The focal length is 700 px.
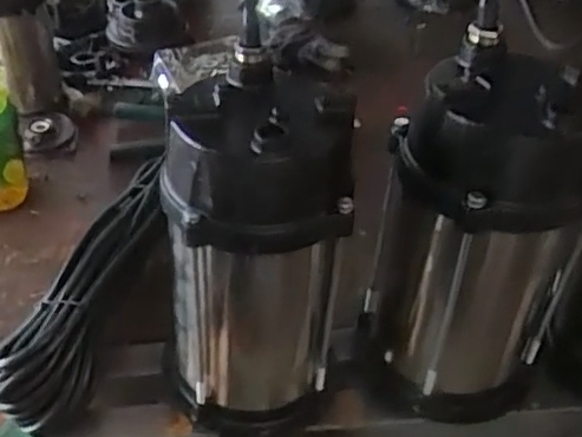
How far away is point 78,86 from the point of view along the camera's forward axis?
39.39 inches

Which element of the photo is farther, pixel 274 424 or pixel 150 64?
pixel 150 64

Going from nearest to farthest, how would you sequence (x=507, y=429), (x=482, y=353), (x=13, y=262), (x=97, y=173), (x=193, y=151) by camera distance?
(x=193, y=151), (x=482, y=353), (x=507, y=429), (x=13, y=262), (x=97, y=173)

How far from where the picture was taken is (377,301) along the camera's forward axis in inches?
23.40

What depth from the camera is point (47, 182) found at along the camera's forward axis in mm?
818

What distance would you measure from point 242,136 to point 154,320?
0.288 metres

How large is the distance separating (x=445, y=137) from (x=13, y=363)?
359 millimetres

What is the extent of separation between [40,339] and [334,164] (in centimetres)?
28.8

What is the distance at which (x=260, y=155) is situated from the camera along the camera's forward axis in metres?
0.399

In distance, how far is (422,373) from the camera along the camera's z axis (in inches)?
21.35

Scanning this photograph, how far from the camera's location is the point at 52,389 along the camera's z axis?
1.739ft

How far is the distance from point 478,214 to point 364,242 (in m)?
0.334

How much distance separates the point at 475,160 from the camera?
0.440 metres

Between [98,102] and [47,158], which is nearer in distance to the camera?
[47,158]

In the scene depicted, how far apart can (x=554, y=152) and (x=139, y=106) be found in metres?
0.628

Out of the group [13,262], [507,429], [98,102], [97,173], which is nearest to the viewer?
[507,429]

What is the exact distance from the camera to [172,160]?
0.433 meters

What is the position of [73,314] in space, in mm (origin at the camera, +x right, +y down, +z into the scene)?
(-179, 80, 565)

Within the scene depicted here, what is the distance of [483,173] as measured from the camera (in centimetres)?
43.8

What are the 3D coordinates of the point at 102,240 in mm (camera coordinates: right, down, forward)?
(-177, 20, 646)

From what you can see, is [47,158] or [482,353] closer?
[482,353]

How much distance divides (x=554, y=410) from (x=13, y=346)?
1.436ft

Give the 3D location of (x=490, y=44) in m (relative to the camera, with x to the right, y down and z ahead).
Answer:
(0.128, -0.112, 0.478)
